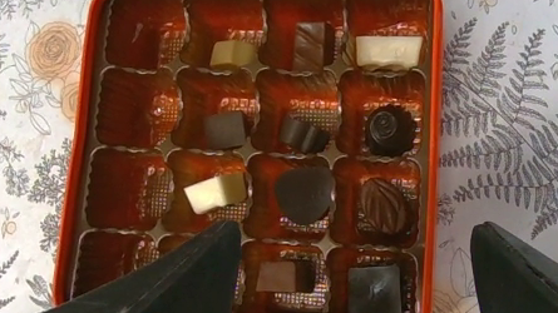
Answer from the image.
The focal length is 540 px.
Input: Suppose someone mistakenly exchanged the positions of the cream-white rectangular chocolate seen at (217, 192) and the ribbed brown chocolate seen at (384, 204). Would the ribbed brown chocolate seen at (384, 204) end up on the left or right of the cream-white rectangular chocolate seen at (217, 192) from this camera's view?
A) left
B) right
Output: A
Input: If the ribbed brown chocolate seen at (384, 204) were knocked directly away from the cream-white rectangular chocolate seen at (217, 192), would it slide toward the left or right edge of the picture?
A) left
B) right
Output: B
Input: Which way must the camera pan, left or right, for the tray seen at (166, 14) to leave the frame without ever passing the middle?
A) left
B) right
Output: B
